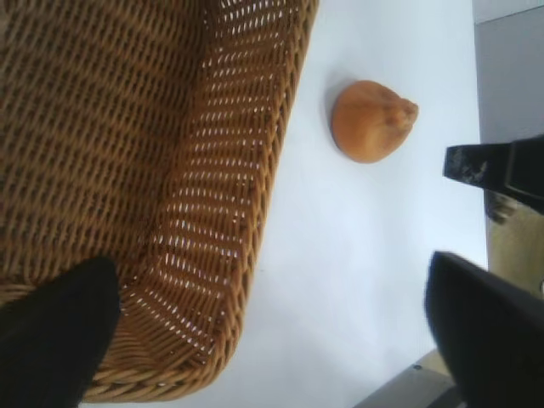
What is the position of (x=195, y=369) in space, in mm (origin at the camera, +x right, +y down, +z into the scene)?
(-43, 93, 233)

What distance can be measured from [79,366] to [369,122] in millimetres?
383

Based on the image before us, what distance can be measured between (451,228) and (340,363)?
27.6 cm

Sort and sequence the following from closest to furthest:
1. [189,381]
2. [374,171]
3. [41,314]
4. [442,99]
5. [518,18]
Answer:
[41,314]
[189,381]
[374,171]
[442,99]
[518,18]

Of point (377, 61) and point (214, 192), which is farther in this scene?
point (377, 61)

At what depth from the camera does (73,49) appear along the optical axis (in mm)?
266

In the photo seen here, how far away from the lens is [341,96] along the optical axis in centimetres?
46.3

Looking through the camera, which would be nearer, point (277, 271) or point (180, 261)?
point (180, 261)

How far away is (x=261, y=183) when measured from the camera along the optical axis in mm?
270

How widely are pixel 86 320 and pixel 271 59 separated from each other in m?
0.231

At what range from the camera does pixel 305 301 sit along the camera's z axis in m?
0.434

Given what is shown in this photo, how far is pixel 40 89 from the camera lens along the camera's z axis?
0.256 metres

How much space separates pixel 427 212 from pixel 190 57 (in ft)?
1.292

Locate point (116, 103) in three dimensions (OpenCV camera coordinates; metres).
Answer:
(-0.104, -0.058, 0.286)

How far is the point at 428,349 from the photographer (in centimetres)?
59.4

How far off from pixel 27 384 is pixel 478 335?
9.3 cm

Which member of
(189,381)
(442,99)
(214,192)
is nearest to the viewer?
(189,381)

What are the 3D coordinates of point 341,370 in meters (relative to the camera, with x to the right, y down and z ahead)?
(0.069, 0.191, 0.474)

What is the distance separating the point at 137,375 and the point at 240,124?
16.4 cm

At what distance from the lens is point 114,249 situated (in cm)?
28.7

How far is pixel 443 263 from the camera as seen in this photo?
11.4 centimetres

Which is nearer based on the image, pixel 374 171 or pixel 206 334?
pixel 206 334

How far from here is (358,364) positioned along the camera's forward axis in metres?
0.494
